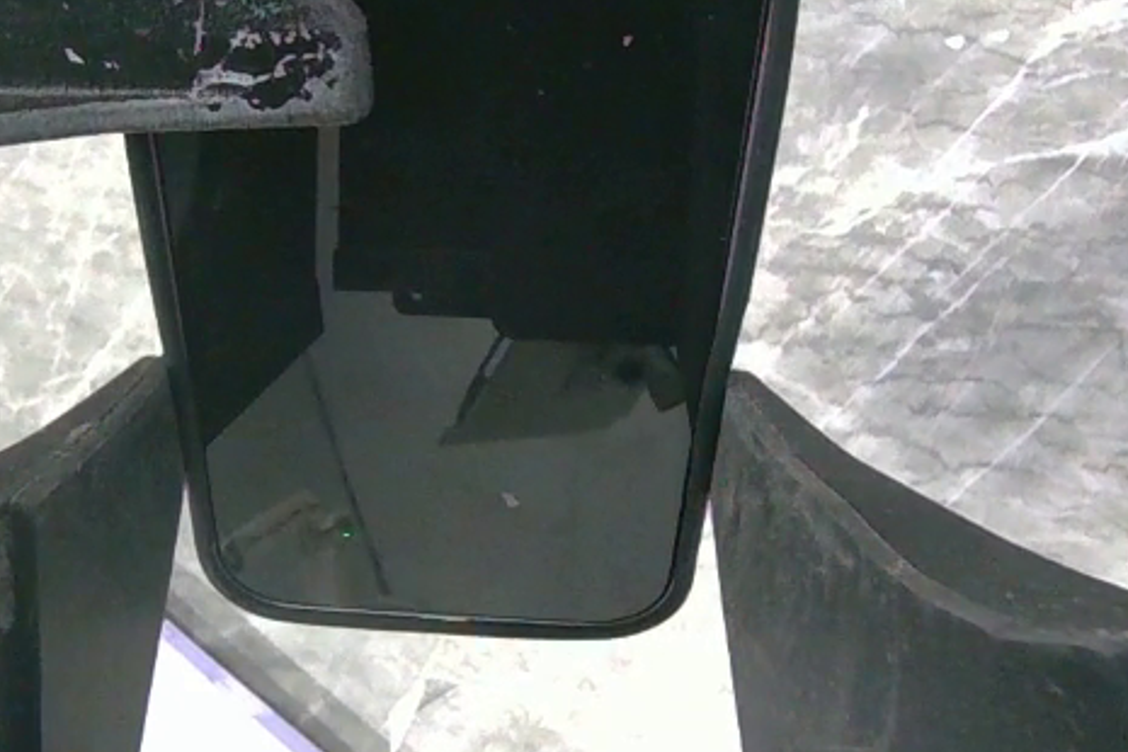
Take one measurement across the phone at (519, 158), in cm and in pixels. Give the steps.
Physical size ≈ 7.4 cm
Opposite edges: (132, 158), (772, 158)
Size in pixels = 772 − 132 = 640 px
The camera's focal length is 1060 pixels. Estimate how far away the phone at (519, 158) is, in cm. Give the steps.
Depth = focal length × physical size ÷ size in pixels = 1060 × 7.4 ÷ 640 = 12.3 cm
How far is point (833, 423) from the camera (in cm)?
28.0
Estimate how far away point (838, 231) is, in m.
0.288
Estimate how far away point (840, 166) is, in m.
0.292
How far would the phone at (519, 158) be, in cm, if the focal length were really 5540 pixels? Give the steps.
Depth = focal length × physical size ÷ size in pixels = 5540 × 7.4 ÷ 640 = 64.1 cm
